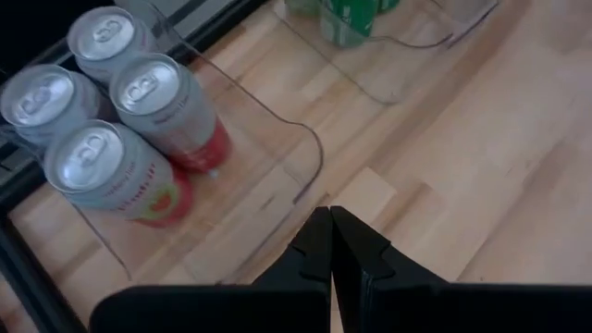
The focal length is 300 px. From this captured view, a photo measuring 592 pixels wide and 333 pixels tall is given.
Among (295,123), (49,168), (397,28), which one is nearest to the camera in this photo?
(49,168)

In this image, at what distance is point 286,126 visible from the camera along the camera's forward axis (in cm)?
34.5

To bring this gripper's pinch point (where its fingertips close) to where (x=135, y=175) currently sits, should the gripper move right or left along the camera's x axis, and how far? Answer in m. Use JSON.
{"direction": "left", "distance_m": 0.126}

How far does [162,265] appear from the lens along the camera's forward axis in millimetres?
300

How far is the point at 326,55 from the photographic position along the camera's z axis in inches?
14.78

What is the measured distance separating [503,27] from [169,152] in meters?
0.424

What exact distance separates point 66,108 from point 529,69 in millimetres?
473

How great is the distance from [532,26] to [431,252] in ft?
1.050

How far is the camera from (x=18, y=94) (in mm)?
222

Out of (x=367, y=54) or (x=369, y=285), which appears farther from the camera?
(x=367, y=54)

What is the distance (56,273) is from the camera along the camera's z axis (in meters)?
0.303

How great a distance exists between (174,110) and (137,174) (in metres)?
0.054

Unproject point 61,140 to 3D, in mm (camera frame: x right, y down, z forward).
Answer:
(-167, -21, 209)

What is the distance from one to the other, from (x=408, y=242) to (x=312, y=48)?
0.258 meters

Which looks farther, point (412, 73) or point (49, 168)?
point (412, 73)

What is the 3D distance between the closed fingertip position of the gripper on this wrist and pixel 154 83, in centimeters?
18.3

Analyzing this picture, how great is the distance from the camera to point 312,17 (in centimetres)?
38.9

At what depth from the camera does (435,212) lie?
0.998 feet

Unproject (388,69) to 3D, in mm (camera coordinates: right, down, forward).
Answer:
(111, -122, 363)

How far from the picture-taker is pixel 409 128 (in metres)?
0.337

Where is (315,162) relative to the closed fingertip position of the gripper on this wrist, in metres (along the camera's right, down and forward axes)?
(0.009, -0.027, 0.219)

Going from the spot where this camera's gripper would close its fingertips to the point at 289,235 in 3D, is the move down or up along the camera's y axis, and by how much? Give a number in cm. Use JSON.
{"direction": "down", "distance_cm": 4.7}

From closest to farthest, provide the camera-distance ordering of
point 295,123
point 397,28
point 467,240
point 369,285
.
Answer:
point 369,285
point 467,240
point 295,123
point 397,28

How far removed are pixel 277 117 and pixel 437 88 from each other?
0.192 meters

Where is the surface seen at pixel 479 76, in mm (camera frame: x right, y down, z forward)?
(216, -112, 354)

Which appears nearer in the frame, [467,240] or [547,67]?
[467,240]

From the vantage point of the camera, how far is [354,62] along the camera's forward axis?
1.212 feet
